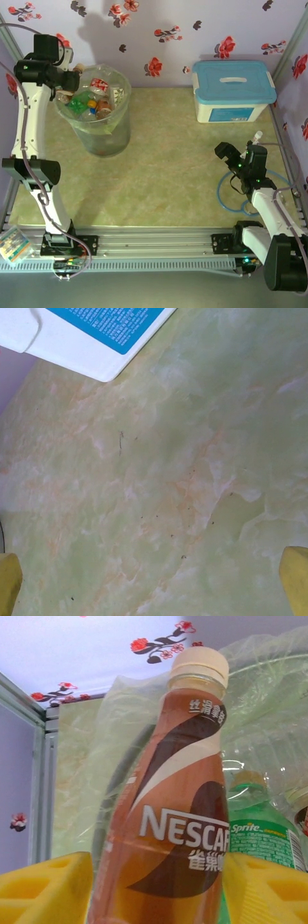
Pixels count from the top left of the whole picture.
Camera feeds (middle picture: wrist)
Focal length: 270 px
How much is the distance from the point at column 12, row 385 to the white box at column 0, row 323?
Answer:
Roughly 15.0 inches.
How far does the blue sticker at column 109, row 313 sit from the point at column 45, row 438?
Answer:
Roughly 9.2 inches in a straight line.
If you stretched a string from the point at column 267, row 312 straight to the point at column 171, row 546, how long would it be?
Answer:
~7.7 inches
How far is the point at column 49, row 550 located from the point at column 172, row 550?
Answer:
About 7.7 inches.
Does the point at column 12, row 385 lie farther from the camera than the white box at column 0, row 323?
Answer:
Yes
